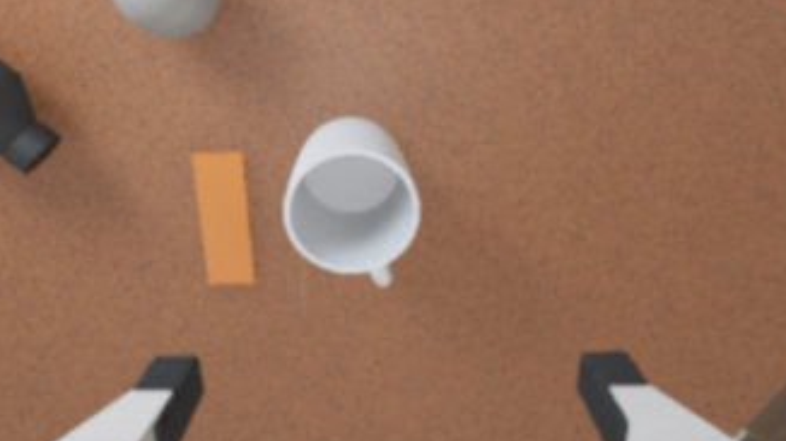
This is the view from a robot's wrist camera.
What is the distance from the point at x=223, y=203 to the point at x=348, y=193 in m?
0.086 m

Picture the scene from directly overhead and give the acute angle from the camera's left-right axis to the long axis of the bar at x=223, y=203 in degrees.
89 degrees

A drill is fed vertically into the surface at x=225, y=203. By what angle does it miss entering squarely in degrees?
0 degrees

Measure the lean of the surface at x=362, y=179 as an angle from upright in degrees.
90 degrees

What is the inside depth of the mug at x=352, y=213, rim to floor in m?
0.074 m

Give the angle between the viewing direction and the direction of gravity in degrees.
25 degrees

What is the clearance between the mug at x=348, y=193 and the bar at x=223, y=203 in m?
0.038 m

